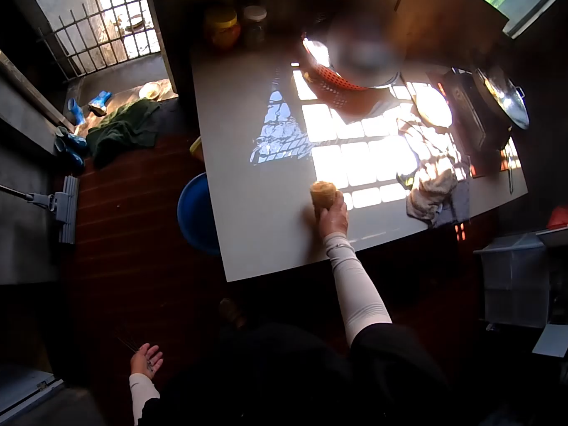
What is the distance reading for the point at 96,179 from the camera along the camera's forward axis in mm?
1211

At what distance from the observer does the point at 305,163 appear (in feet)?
2.273

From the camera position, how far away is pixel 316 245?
2.129 ft

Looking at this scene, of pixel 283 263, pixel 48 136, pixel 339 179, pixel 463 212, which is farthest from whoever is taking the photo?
pixel 48 136

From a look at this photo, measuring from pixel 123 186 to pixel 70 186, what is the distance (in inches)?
14.31

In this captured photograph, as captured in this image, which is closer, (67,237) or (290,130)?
(290,130)

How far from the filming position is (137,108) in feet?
4.235

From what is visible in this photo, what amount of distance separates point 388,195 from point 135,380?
0.833m

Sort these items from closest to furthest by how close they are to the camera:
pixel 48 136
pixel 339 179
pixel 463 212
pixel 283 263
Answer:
pixel 283 263 < pixel 339 179 < pixel 463 212 < pixel 48 136

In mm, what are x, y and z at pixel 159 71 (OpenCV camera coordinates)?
(-1093, -1293, 1841)

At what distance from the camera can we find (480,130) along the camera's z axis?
767mm

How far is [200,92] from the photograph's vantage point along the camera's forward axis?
2.210ft

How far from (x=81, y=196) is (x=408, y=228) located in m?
1.625

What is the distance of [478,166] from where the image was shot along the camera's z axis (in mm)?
811

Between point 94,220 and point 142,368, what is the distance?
3.474 feet

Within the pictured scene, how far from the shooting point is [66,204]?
1041mm

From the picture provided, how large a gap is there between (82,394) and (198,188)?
1.501 m

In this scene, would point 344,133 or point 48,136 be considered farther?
point 48,136

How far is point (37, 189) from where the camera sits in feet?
3.181

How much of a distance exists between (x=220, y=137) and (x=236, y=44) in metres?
0.328

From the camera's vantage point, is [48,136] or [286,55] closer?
[286,55]

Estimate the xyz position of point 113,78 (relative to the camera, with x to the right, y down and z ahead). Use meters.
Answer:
(-1.537, -1.260, 1.715)

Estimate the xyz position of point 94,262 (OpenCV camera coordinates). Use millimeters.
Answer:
(-1031, 279, 1102)
